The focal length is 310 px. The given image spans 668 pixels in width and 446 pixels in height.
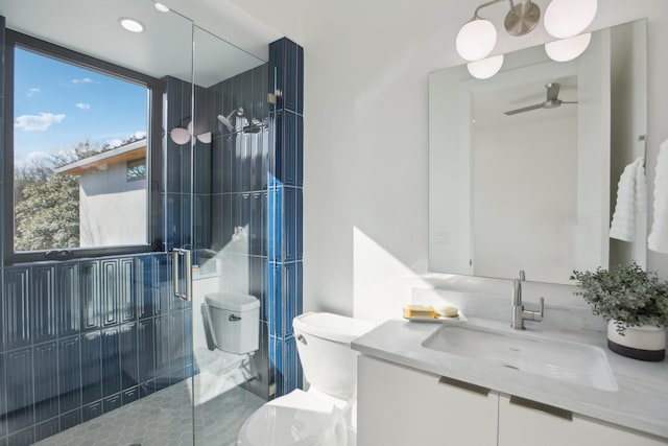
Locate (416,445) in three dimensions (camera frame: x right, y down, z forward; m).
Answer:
(0.27, 0.72, 1.02)

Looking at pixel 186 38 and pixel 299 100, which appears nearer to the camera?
pixel 186 38

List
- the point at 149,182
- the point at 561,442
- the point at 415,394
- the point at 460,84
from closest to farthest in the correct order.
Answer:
the point at 561,442, the point at 415,394, the point at 460,84, the point at 149,182

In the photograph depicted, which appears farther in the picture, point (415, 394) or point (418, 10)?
point (418, 10)

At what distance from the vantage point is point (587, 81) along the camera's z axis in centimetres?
121

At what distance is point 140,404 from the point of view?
1.84m

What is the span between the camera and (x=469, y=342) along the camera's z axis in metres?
1.29

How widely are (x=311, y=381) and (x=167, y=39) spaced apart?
1.93 metres

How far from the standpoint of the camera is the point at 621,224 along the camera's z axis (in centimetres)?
112

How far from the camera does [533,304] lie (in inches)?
51.2

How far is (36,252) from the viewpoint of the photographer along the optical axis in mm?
1511

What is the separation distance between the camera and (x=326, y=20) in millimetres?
1903

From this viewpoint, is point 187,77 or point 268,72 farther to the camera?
point 268,72

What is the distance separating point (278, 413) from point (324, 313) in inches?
21.3

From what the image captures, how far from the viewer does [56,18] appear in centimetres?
144

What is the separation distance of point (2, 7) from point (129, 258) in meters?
1.20

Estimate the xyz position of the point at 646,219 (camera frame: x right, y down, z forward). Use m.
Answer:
(1.09, -0.01, 1.10)

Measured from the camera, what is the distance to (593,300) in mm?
1055

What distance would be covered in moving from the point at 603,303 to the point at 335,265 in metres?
1.23

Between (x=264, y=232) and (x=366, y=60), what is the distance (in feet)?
3.78

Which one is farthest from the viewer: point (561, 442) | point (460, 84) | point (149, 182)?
point (149, 182)

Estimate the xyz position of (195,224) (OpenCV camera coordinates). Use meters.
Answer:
(-0.75, 0.01, 1.70)

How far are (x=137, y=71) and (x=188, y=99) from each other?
1.10 feet
